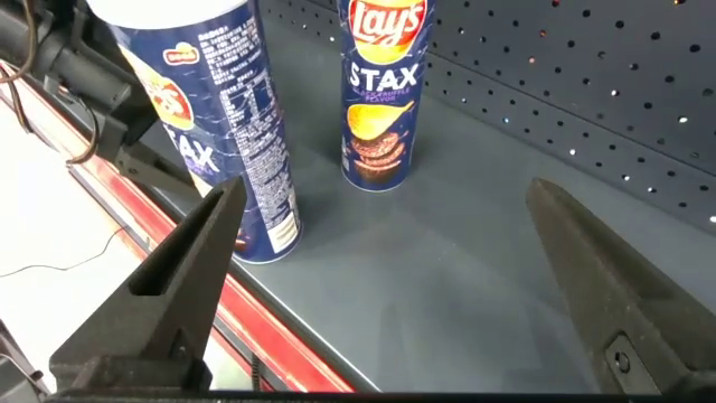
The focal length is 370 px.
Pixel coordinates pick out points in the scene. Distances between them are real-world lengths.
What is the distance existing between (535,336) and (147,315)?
0.878ft

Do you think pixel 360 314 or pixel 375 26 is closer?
pixel 375 26

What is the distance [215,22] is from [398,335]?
22.0 centimetres

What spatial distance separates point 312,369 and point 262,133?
0.163 meters

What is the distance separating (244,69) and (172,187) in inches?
7.28

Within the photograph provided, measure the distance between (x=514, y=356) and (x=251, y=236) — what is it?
201mm

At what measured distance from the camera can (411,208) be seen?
1.085 feet

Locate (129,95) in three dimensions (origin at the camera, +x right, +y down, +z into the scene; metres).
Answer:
(-0.165, -0.078, 0.266)

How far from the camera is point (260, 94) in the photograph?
179 mm

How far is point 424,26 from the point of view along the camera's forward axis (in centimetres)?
21.9

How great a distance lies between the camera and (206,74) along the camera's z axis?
154mm

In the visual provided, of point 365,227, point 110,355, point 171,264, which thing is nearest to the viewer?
point 110,355

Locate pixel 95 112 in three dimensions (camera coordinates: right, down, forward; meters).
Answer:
(-0.193, -0.067, 0.270)

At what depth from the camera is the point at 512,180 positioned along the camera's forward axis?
0.354 m

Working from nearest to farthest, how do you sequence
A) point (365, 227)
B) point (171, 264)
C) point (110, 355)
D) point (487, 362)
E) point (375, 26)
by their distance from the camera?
point (110, 355) < point (171, 264) < point (375, 26) < point (487, 362) < point (365, 227)

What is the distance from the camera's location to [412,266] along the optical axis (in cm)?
29.5

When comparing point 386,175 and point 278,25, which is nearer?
point 386,175

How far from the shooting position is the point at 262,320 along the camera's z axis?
0.893 ft

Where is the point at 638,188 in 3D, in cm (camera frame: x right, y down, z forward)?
(26.1, -1.3, 33.9)

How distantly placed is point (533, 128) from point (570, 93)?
1.98 inches

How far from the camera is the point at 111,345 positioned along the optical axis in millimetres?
61

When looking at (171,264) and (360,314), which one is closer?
(171,264)

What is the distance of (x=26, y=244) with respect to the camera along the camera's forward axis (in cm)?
131.7
